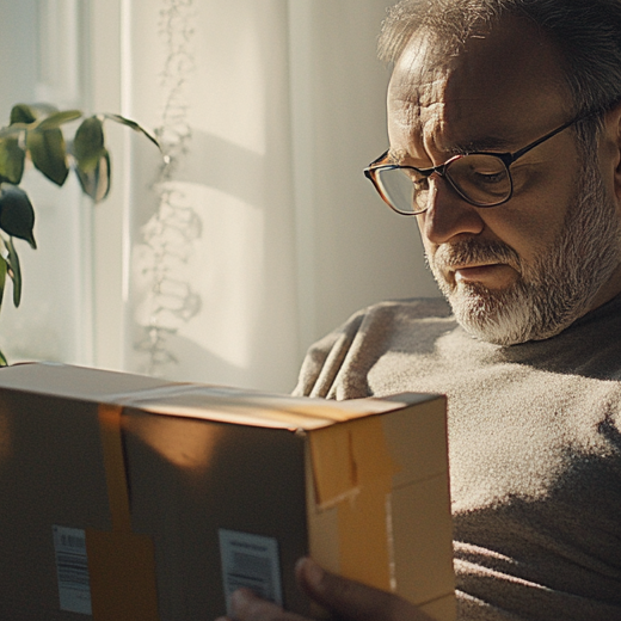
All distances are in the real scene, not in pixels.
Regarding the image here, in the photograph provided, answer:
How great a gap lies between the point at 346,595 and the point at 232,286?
1.08m

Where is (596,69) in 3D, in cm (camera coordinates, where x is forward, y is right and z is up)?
(137, 26, 22)

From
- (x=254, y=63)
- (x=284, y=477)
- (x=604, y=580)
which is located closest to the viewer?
(x=284, y=477)

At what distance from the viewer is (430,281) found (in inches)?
87.2

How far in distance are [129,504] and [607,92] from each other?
59 centimetres

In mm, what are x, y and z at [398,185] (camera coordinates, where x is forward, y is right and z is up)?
(1593, 93, 133)

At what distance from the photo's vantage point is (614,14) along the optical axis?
142cm

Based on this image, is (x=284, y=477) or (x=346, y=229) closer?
(x=284, y=477)

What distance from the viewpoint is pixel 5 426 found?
47.3 inches

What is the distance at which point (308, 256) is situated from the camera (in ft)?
7.07

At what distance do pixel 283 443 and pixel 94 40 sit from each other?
4.19 feet

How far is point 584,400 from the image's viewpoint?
1330 mm

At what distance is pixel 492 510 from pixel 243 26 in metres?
0.95

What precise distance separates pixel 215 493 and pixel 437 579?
186mm

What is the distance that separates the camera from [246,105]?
80.9 inches

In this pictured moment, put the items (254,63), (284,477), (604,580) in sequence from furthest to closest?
(254,63), (604,580), (284,477)

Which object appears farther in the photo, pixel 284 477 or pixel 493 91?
pixel 493 91

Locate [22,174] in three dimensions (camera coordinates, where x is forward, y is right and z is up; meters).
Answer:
(1.79, -0.34, 0.16)

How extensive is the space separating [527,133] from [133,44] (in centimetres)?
82

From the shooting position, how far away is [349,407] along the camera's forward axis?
1065 millimetres

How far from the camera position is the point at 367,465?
3.45 ft

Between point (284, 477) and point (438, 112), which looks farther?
point (438, 112)

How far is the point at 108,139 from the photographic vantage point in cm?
209
